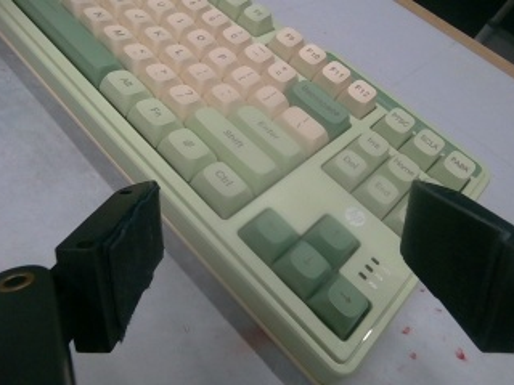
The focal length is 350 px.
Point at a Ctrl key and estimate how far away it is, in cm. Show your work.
Pixel: (219, 185)
Endpoints: (204, 170), (239, 208)
Size in the image = sqrt((239 - 204)^2 + (208 - 170)^2) = 52 px
Physical size: about 2.2 cm
Depth = focal length * physical size / size in the image = 350 * 2.2 / 52 = 14.8 cm
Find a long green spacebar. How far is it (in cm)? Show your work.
Pixel: (63, 28)
Endpoints: (55, 46), (80, 23)
Size in the image = sqrt((80 - 55)^2 + (46 - 23)^2) = 34 px
Physical size: about 1.8 cm
Depth = focal length * physical size / size in the image = 350 * 1.8 / 34 = 18.5 cm
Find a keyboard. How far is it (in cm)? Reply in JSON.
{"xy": [228, 113], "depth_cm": 17.4}
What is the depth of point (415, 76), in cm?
30.6
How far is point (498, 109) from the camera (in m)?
0.309
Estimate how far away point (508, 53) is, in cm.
135.8
